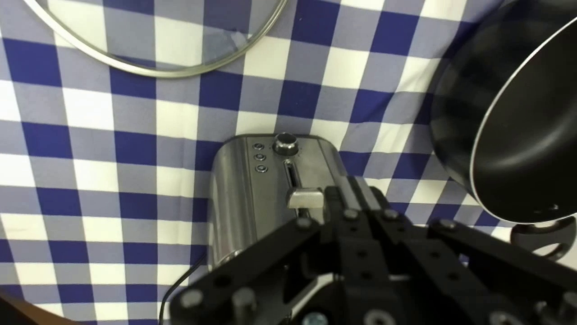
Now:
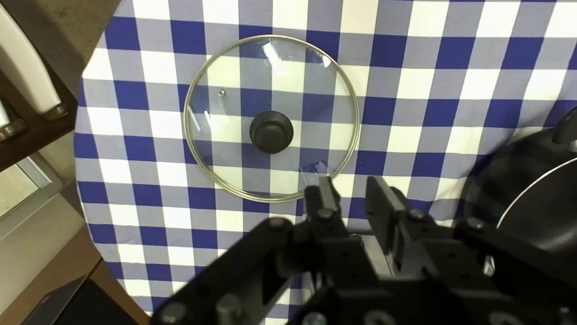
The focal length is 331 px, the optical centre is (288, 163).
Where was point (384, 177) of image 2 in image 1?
[333, 50]
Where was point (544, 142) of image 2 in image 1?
out of view
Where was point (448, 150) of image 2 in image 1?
[424, 11]
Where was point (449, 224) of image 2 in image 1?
[408, 130]
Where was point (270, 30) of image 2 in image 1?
out of view
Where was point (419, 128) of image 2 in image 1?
out of view
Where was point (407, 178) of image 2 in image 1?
[364, 56]
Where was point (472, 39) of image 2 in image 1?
out of view
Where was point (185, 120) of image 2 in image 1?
out of view
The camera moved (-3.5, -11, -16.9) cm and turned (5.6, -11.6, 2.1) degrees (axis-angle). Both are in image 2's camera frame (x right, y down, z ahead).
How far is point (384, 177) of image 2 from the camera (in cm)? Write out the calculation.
In image 1: (333, 50)
Lens distortion: small
With the camera's turn undone = (333, 50) rotated by (-5.6, 11.6, -2.1) degrees = (398, 78)
Parallax in y = 78 - 177 = -99 px
Pixels from centre = 78 - 163 = -85 px
Depth = (focal length × move down - pixels from centre × move ahead) / parallax = (331 × (-11) - (-85) × (-16.9)) / (-99) = (-3641 - 1436.5) / (-99) = -5077.5 / (-99) = 51.3 cm
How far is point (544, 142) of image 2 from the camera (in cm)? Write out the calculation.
In image 1: out of view, so can't triangulate
Depth by eye ≈ 40.6 cm
